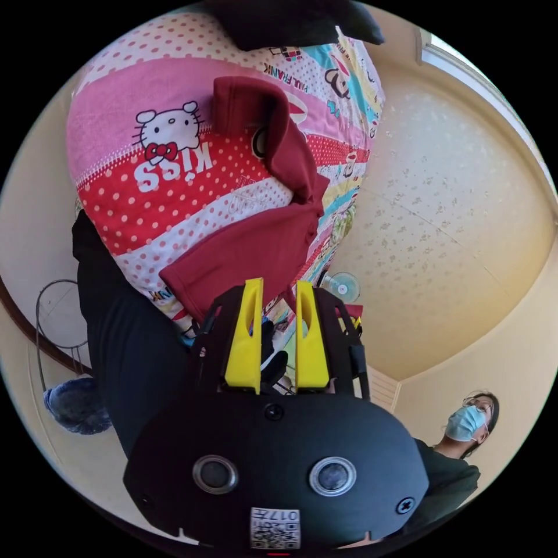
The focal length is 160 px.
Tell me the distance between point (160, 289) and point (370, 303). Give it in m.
1.980 meters
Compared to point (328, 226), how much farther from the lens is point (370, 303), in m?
0.821 meters
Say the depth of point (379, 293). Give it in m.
1.605 meters
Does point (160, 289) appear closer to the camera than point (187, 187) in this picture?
no
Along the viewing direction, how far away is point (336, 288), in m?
1.545 meters
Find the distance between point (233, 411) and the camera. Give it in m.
0.046 meters
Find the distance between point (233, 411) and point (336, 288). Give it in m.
1.595 meters
